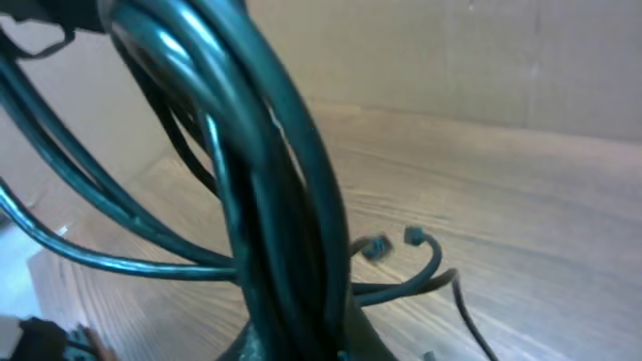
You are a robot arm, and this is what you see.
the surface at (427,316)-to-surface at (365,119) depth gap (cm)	38.4
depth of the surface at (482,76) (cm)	59.2
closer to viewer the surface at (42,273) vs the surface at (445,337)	surface at (445,337)
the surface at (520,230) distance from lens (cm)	45.3
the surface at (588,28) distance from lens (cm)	44.9
